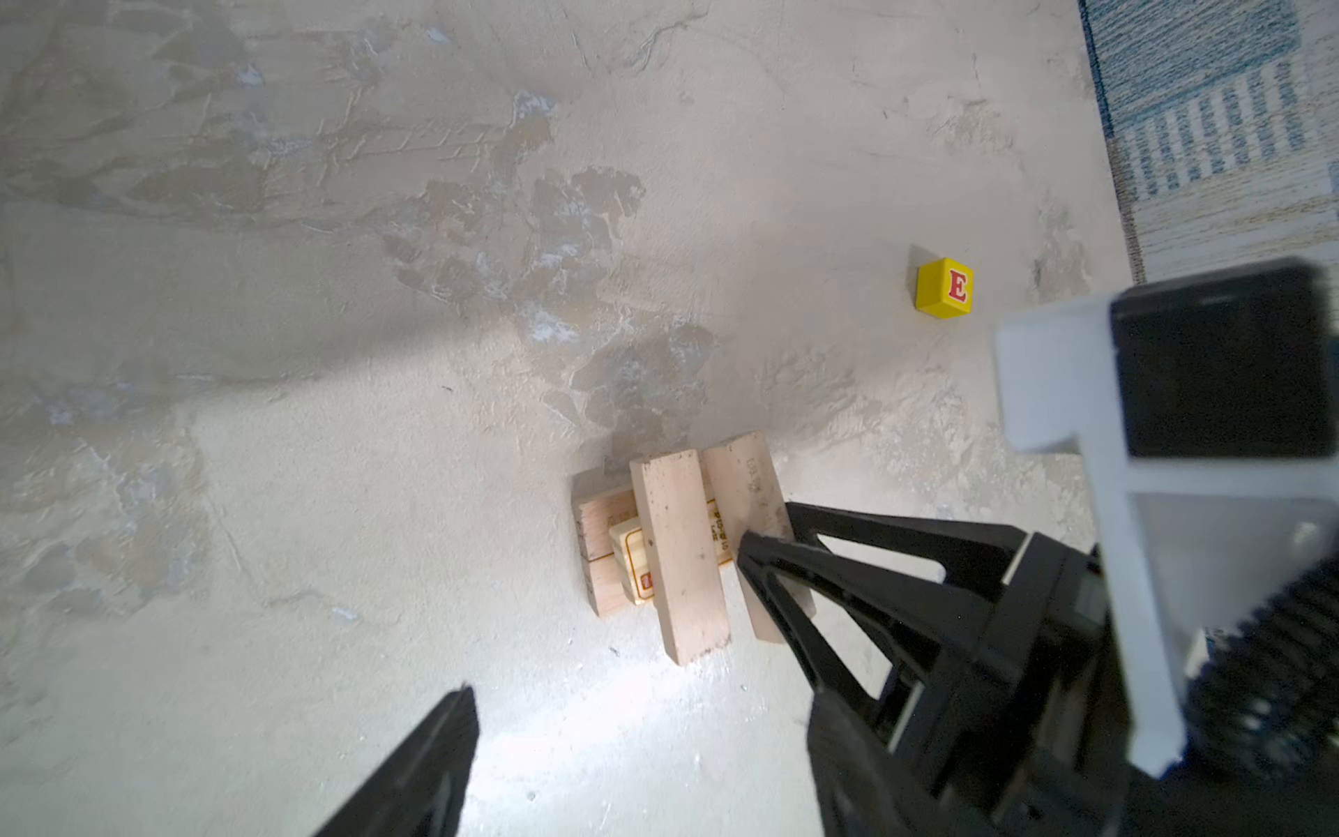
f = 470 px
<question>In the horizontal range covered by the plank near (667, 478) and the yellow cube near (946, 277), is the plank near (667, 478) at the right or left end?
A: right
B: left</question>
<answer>B</answer>
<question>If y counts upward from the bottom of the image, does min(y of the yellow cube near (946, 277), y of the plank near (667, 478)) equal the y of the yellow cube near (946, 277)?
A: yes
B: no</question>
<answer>B</answer>
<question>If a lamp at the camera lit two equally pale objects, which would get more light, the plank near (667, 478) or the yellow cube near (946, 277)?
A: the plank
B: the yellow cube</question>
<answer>A</answer>
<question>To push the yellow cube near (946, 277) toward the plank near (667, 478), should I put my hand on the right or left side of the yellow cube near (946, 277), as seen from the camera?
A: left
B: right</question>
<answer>B</answer>
